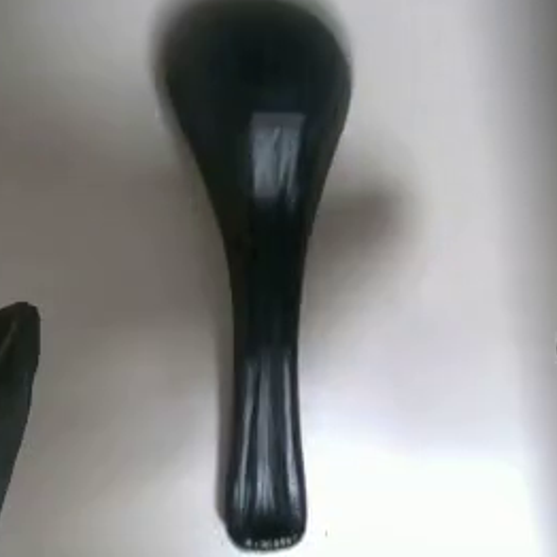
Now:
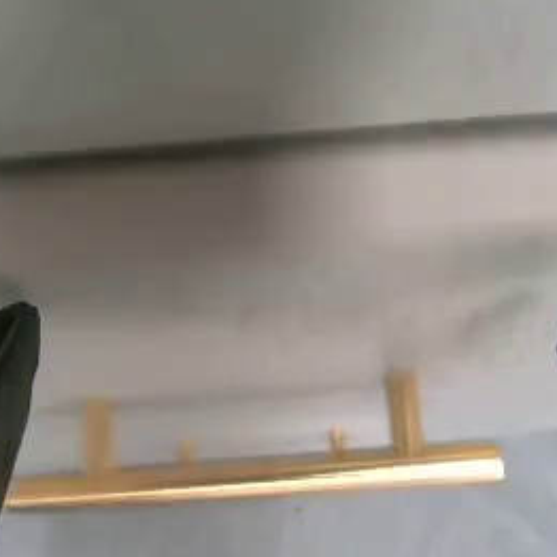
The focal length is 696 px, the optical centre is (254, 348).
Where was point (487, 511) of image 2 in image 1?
hidden
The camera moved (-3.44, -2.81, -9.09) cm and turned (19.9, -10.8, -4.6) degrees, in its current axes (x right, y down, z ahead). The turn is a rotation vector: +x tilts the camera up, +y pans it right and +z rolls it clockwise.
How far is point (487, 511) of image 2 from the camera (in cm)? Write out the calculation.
Same point in image 1: hidden, so can't triangulate
Estimated depth ≈ 61.2 cm
